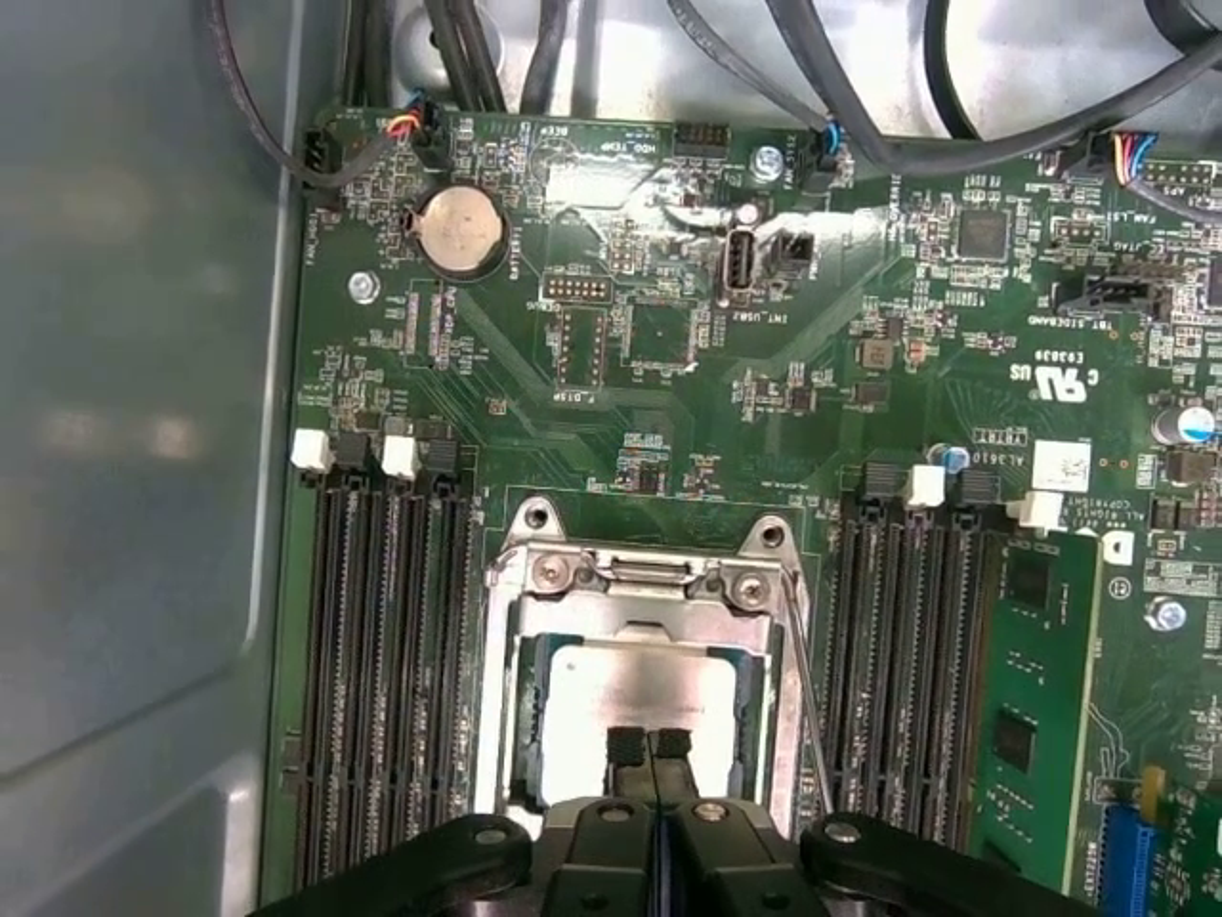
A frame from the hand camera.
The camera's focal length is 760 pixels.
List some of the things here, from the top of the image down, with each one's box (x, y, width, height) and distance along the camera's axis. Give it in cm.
black cable: [449, 0, 57, 113], 19.1 cm
black cable: [519, 0, 50, 115], 19.3 cm
black cable: [922, 0, 59, 139], 18.0 cm
black cable: [424, 0, 57, 111], 19.0 cm
black cable: [206, 0, 191, 189], 16.7 cm
black cable: [766, 0, 456, 176], 16.8 cm
black cable: [363, 0, 28, 109], 19.6 cm
black cable: [340, 0, 29, 107], 19.5 cm
green motherboard: [262, 113, 960, 789], 17.7 cm
black cable: [1123, 178, 99, 47], 15.9 cm

